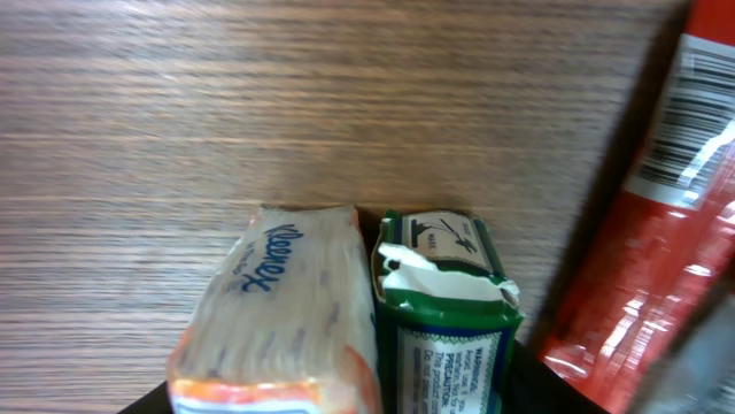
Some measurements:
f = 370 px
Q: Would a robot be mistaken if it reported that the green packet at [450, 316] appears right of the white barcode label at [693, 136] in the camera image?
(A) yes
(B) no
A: (A) yes
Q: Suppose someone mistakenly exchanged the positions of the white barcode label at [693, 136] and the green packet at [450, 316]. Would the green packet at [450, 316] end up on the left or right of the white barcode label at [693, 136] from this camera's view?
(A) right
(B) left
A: (A) right
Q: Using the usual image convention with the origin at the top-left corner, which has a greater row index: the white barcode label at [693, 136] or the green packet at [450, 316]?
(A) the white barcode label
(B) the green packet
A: (B) the green packet
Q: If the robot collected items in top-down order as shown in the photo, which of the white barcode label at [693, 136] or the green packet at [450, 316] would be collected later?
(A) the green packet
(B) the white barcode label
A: (A) the green packet
